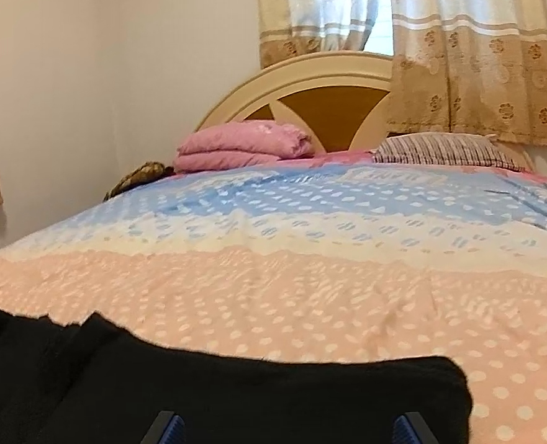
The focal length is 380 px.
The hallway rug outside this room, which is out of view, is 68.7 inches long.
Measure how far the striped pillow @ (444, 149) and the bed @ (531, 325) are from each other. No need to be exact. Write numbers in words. one hundred thirty-six centimetres
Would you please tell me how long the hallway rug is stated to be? The hallway rug is 68.7 inches long.
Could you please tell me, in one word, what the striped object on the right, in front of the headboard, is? Pillow
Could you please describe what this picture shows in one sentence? A bed with a dotted peach, cream and blue cover stands before a curtained window, with a folded pink bundle and a striped pillow near its curved wooden headboard and black fabric in the foreground.
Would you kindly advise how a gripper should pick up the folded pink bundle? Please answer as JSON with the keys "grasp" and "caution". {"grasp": "Close gently around several layers at once, near the middle of the bundle", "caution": "Lift slowly so that it does not unfold"}
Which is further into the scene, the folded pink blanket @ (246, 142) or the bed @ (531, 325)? the folded pink blanket
